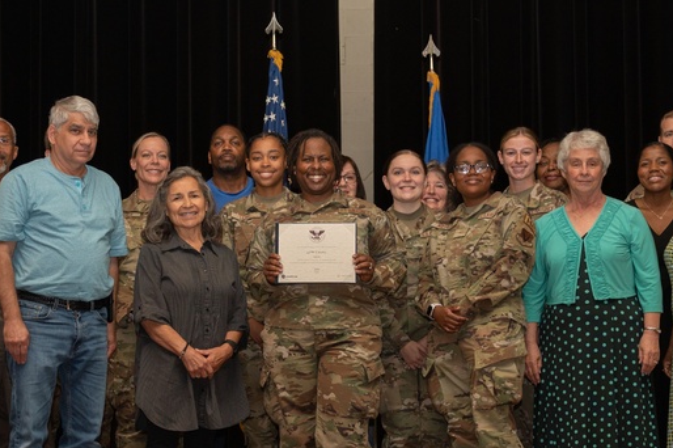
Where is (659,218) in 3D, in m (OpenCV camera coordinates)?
(1.32, -0.03, 5.22)

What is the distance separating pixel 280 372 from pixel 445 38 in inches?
129

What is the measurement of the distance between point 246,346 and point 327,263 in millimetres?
627

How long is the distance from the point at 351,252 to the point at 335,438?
0.69m

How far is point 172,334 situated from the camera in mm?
4668

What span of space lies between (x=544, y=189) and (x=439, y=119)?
180cm

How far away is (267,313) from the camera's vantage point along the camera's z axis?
495 cm

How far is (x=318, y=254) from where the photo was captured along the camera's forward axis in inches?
187

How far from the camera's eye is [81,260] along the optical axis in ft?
15.6

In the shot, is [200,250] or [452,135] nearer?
[200,250]

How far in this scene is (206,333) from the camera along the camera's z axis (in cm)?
475

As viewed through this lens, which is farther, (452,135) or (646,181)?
(452,135)

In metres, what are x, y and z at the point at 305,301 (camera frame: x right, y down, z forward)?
(-0.11, 0.29, 4.84)

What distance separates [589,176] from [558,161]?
6.6 inches

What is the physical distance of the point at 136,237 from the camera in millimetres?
5576

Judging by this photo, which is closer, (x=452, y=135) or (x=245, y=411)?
(x=245, y=411)

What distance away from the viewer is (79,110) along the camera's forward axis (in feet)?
15.9

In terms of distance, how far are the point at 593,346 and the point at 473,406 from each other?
19.7 inches

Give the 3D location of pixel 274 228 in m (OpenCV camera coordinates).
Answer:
(-0.23, 0.02, 4.88)

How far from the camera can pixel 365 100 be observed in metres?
7.93

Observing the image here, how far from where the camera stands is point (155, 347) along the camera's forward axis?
4748 millimetres
